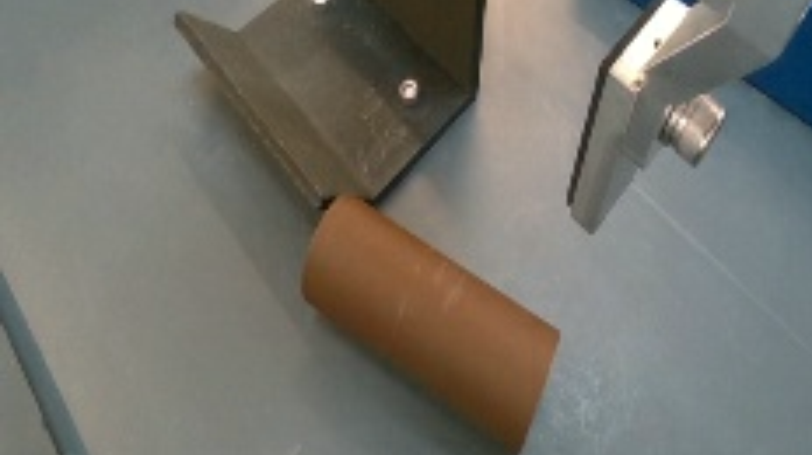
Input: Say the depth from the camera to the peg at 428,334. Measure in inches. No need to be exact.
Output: 8
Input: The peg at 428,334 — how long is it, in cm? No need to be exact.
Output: 10
